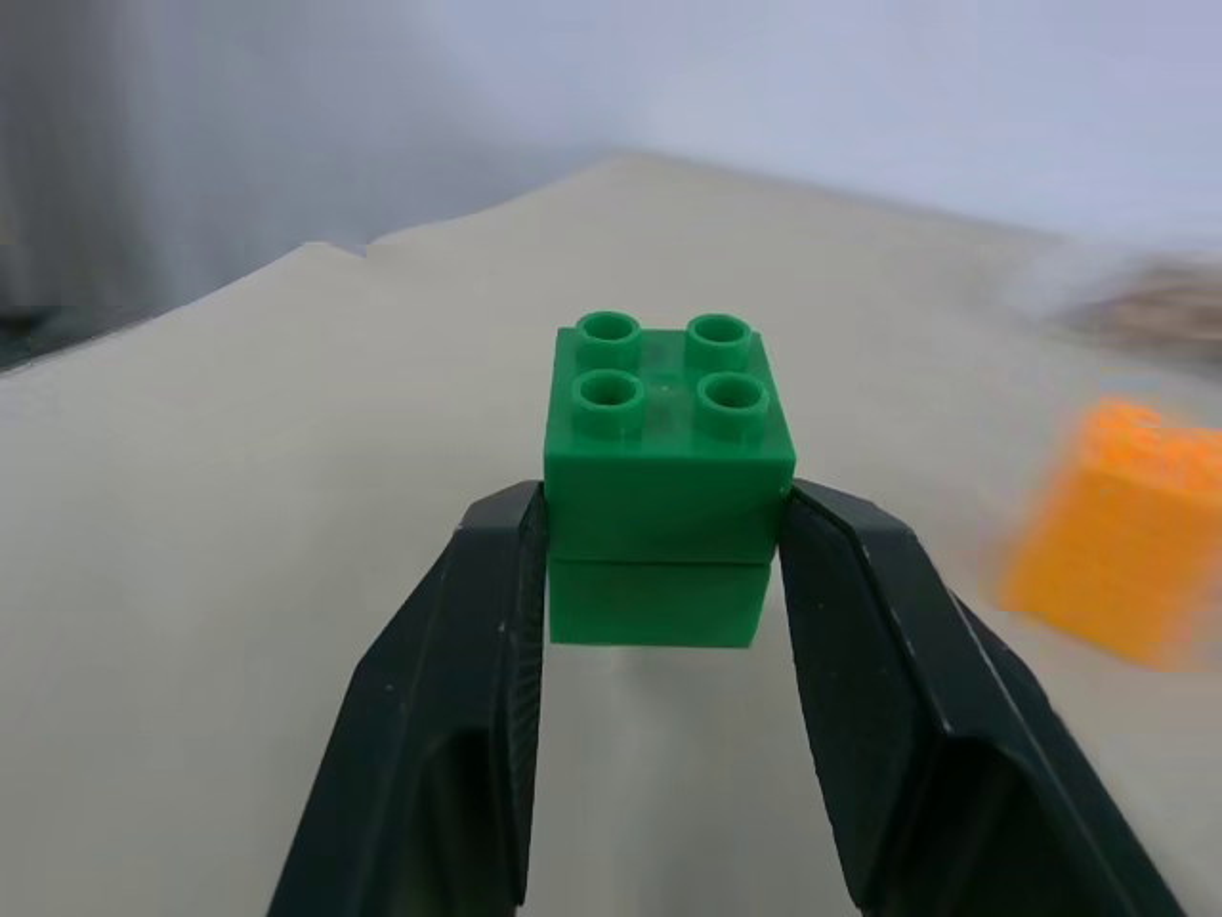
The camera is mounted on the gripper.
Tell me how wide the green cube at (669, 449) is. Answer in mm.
The green cube at (669, 449): about 30 mm.
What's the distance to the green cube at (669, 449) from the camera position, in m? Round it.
The camera is 0.09 m from the green cube at (669, 449).
